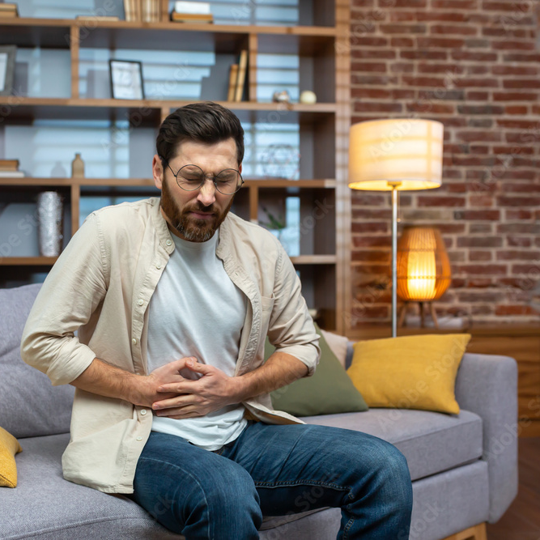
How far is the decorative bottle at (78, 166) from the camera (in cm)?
304.5
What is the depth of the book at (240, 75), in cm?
311.9
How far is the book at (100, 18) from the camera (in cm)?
296.1
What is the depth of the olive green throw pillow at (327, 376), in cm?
197.7
